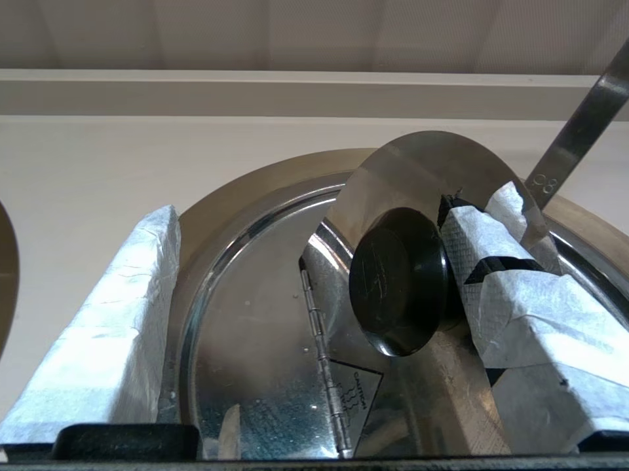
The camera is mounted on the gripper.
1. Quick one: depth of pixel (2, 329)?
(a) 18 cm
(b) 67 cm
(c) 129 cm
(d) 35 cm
a
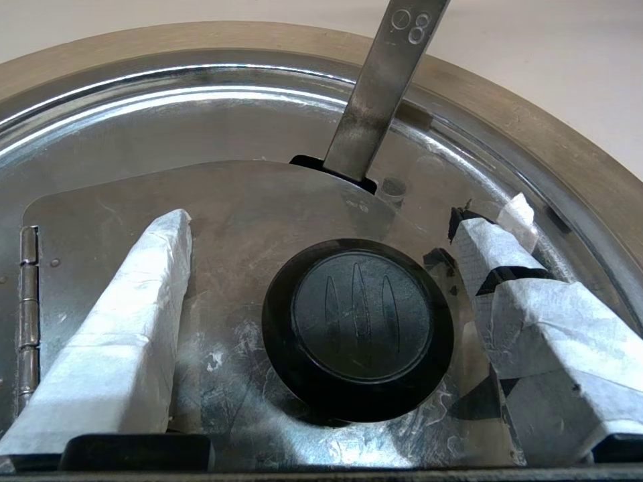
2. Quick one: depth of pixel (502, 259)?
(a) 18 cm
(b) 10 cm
b
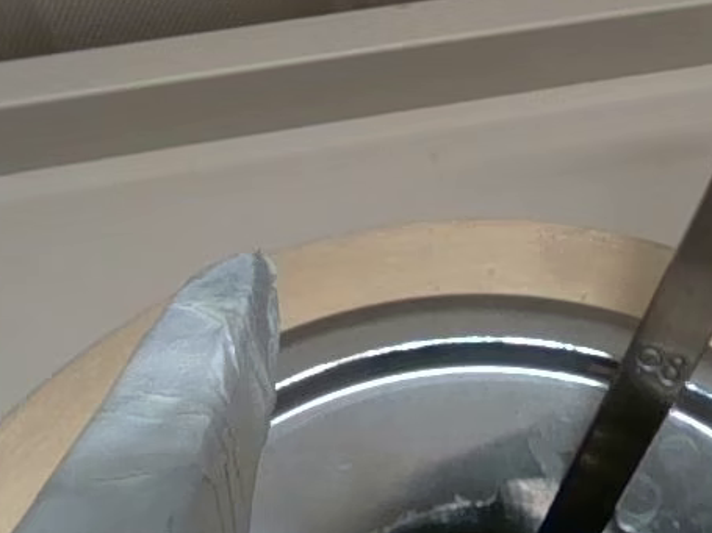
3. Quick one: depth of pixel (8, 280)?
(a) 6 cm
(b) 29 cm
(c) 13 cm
b
